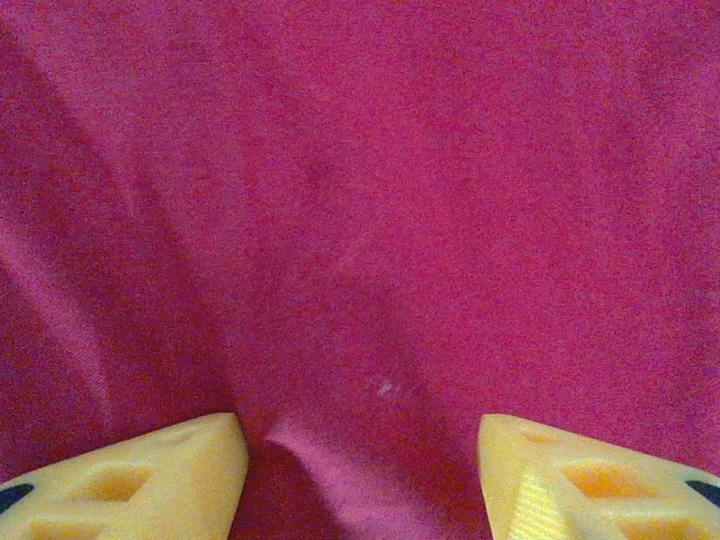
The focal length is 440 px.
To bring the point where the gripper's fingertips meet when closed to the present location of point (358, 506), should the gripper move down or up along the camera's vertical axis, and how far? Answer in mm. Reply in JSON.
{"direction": "down", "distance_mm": 19}

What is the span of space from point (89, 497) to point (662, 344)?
14.9cm

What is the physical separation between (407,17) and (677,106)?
3.69 inches

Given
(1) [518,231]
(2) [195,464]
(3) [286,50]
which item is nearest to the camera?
(2) [195,464]

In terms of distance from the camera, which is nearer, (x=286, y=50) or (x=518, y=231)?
(x=286, y=50)

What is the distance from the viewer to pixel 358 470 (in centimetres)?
10.0

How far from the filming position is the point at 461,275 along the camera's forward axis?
11.2 centimetres

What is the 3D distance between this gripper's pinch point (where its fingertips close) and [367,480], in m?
0.015

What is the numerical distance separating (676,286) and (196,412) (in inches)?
5.56

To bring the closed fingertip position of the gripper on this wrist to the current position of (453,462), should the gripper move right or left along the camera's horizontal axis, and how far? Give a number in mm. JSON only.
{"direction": "right", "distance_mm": 24}

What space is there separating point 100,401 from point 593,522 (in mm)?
82

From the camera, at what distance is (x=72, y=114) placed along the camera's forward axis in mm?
81

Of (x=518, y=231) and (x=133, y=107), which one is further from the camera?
(x=518, y=231)

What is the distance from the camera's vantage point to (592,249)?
126 millimetres

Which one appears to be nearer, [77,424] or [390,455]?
[77,424]

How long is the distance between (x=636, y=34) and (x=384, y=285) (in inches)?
4.58

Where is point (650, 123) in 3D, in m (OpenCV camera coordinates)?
(0.091, -0.046, 0.134)

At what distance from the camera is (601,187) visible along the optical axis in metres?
0.128

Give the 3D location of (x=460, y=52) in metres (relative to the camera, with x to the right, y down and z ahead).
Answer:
(0.027, -0.056, 0.112)

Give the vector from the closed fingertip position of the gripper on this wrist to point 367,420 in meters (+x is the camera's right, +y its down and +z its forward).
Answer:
(0.002, -0.001, 0.008)

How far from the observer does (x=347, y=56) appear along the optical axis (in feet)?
0.329

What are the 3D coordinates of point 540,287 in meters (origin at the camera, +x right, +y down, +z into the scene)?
(0.051, 0.004, 0.121)

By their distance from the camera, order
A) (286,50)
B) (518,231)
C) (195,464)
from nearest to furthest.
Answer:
(195,464), (286,50), (518,231)

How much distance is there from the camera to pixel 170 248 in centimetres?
8.7

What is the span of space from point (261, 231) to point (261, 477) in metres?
0.052

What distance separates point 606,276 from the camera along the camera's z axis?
0.128m

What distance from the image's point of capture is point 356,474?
100 millimetres
